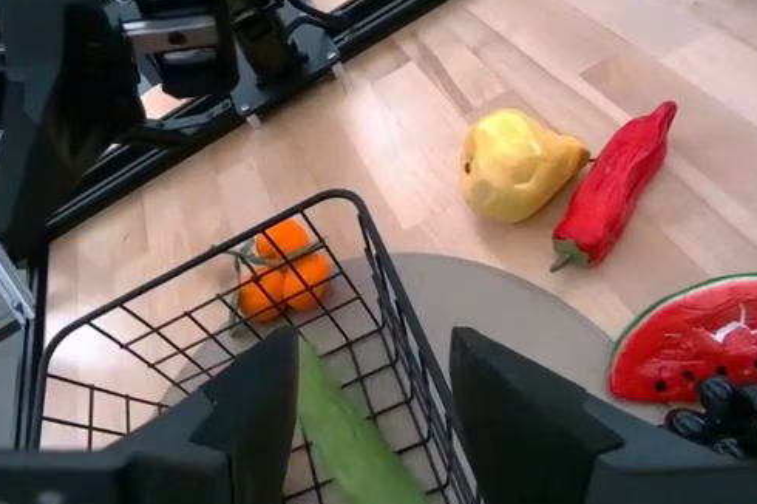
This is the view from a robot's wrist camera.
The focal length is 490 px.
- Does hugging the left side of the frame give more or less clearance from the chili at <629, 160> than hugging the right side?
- more
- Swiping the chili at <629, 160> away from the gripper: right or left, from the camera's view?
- right
